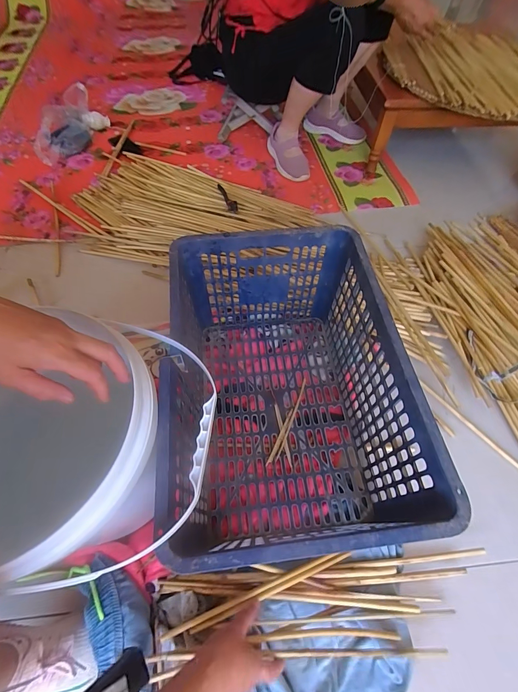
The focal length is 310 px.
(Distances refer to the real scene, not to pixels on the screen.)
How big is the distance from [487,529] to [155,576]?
594mm

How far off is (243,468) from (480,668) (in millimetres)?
480

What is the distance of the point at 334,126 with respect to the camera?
1214 mm

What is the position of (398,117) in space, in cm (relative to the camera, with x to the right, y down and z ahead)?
(44.6, -73.0, 100.1)

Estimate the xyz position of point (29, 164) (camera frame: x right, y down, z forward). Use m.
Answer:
(-0.817, -0.643, 1.112)

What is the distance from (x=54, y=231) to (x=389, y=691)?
1298mm

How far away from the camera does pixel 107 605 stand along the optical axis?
1.484ft

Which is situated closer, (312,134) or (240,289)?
(240,289)

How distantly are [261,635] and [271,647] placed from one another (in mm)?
20

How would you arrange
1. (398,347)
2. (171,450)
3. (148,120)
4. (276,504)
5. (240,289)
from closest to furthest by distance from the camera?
(171,450) < (398,347) < (276,504) < (240,289) < (148,120)

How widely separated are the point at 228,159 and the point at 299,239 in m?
0.813

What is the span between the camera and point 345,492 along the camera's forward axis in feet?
1.908

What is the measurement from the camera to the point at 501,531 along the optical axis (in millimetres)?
580

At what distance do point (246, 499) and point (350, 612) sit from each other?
23.3 cm

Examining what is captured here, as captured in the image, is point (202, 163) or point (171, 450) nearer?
point (171, 450)

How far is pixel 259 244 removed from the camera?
578 mm

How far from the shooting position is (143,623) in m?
0.456

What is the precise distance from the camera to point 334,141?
1.252 meters

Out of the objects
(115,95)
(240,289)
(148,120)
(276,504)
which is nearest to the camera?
(276,504)

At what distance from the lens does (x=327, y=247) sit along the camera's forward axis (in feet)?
2.027

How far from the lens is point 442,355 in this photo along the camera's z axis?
2.516 feet

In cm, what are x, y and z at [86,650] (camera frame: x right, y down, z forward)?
(-24.8, 43.8, 45.0)

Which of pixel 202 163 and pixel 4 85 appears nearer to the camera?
pixel 202 163
